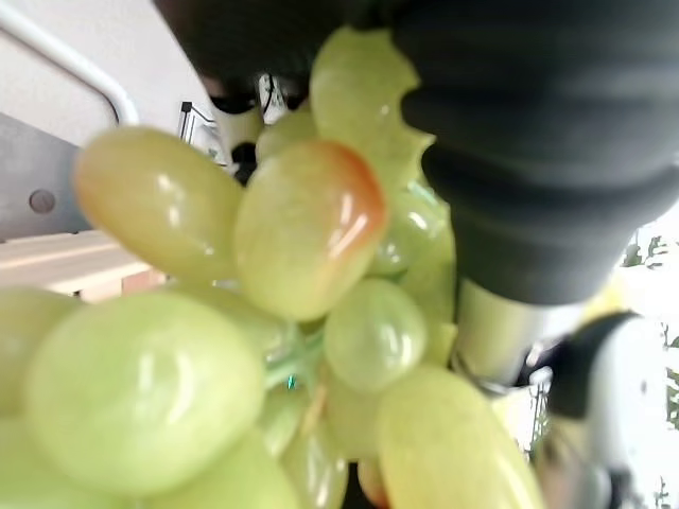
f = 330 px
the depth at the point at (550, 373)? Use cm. 8.4 cm.
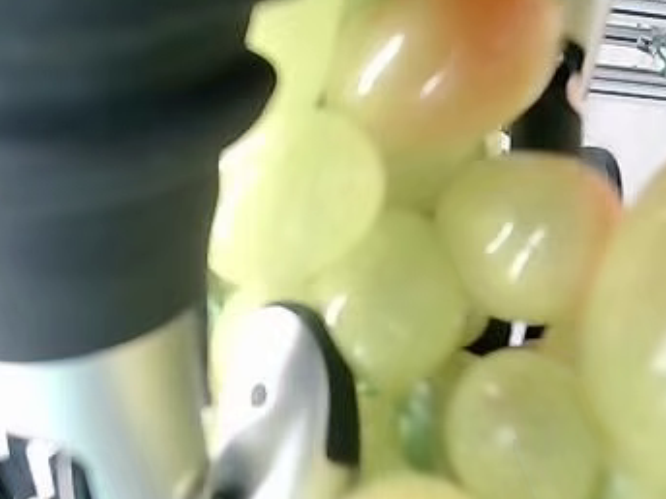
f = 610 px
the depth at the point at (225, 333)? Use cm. 10.3 cm.
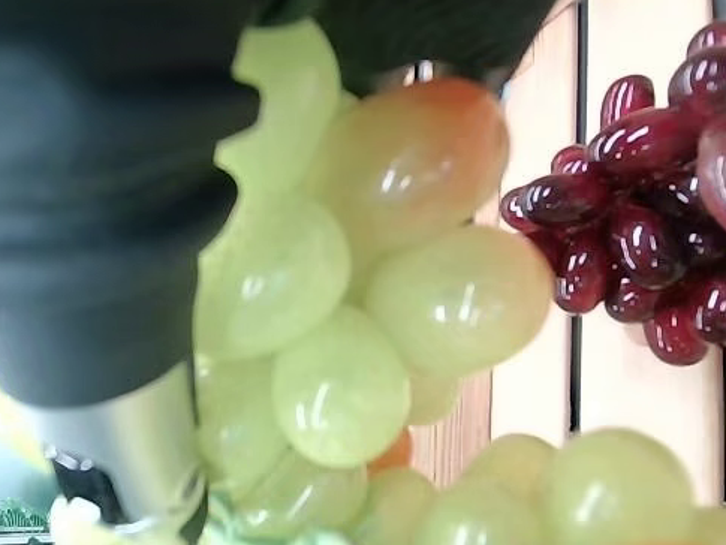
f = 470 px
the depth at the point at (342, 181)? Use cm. 9.1 cm.
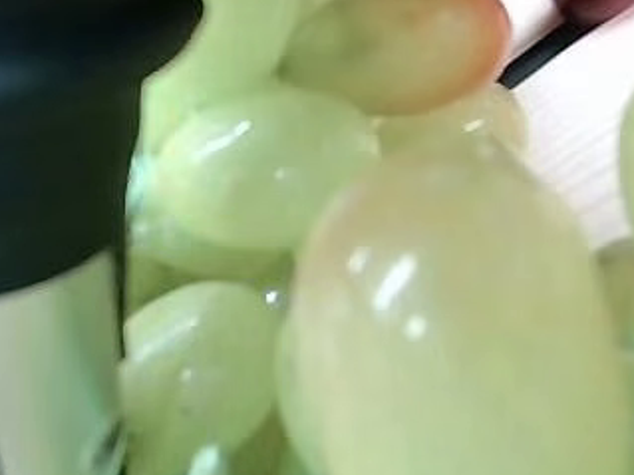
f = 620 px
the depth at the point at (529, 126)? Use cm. 18.7 cm.
